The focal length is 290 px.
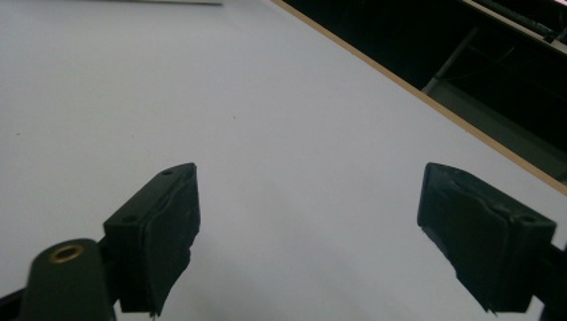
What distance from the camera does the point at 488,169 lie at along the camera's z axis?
0.336 metres

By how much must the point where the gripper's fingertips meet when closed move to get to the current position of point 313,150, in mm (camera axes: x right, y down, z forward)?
(17, -15, 135)

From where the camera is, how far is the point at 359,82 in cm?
38.4

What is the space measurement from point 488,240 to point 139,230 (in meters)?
0.080

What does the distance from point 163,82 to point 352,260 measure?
202 millimetres

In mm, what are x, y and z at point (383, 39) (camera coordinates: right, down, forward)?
(592, -714, 1709)

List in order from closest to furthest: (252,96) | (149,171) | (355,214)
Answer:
1. (149,171)
2. (355,214)
3. (252,96)

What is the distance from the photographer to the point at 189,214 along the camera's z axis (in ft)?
0.289

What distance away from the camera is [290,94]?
30.0 centimetres

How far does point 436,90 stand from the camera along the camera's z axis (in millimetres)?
1590

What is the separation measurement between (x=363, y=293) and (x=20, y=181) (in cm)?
19.3

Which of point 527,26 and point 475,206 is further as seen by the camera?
point 527,26

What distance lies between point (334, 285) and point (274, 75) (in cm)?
22.7

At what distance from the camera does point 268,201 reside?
0.192 metres

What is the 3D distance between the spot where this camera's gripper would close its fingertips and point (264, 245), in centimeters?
7.3

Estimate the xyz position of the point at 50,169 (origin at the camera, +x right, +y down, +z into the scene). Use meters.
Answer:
(-0.126, 0.005, 0.156)

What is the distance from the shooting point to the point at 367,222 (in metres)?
0.210

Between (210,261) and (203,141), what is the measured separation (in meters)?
0.091

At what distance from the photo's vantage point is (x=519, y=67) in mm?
1439

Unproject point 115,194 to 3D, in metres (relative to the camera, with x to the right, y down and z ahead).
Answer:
(-0.092, 0.019, 0.159)

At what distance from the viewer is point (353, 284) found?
0.559ft

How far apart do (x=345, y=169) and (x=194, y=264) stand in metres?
0.145

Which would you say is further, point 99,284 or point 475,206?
point 475,206

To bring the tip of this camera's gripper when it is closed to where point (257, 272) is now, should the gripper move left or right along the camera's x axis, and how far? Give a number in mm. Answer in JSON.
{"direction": "left", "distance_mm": 22}

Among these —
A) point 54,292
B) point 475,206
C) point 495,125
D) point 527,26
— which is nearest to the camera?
point 54,292

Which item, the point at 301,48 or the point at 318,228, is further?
the point at 301,48

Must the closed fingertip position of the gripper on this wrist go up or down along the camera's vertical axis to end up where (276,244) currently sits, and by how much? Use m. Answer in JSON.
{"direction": "down", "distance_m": 0.043}
